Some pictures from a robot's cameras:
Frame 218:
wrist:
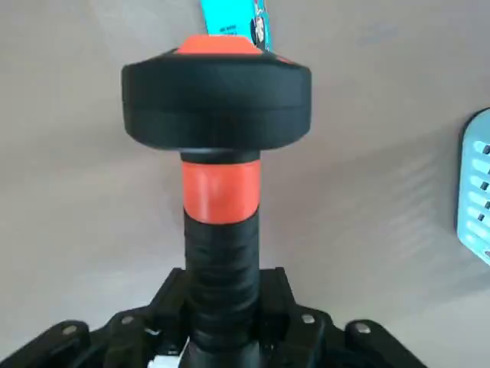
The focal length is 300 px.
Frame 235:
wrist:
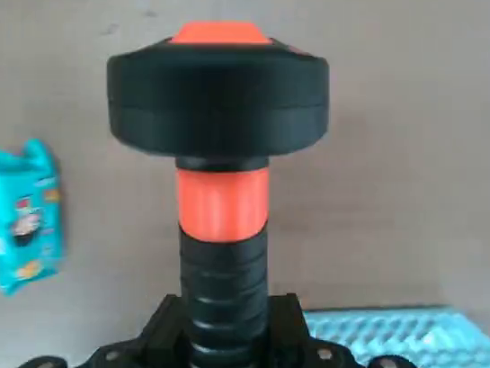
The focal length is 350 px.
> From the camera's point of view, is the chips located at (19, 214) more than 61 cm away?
Nope.
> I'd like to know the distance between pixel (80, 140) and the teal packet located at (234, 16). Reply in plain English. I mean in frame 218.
About 16.1 cm, straight-line.
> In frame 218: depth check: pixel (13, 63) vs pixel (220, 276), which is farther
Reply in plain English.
Pixel (13, 63) sits farther back.
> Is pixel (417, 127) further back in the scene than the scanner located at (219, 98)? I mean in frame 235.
Yep.
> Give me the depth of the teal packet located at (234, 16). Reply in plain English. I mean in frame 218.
Close to 22.2 cm.
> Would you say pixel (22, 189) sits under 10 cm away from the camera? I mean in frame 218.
Nope.
